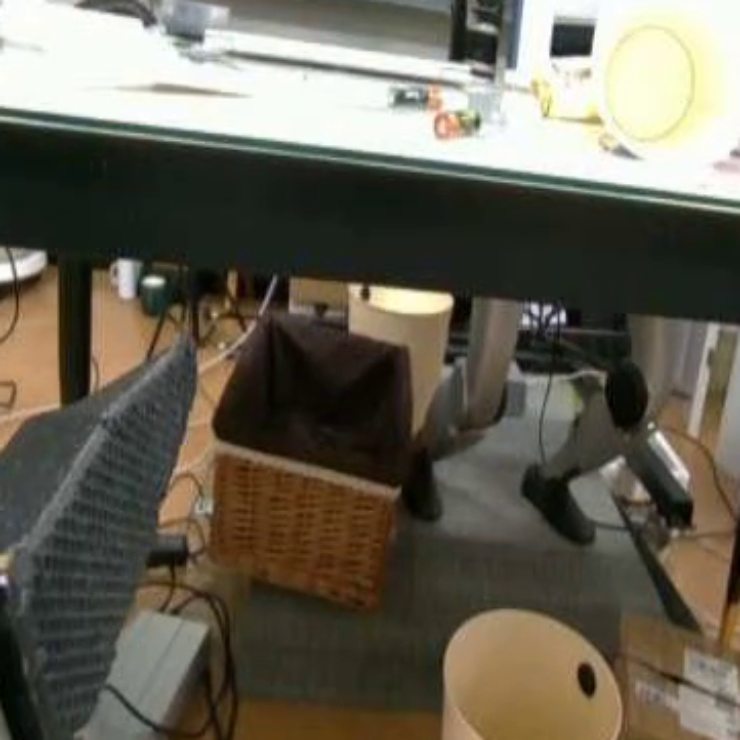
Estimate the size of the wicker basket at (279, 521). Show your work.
Real span ≈ 28.8 cm
Opposite edges: (213, 503), (385, 551)
Apparent span = √((385 − 213)² + (551 − 503)²) = 179 px
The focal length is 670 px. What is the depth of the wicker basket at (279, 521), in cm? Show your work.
Distance = focal length × real span / apparent span = 670 × 28.8 / 179 = 107.8 cm
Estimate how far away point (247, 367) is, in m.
1.211
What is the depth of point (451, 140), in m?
0.327
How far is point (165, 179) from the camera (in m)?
0.273
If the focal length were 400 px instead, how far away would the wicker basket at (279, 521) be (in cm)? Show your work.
Distance = focal length × real span / apparent span = 400 × 28.8 / 179 = 64.4 cm
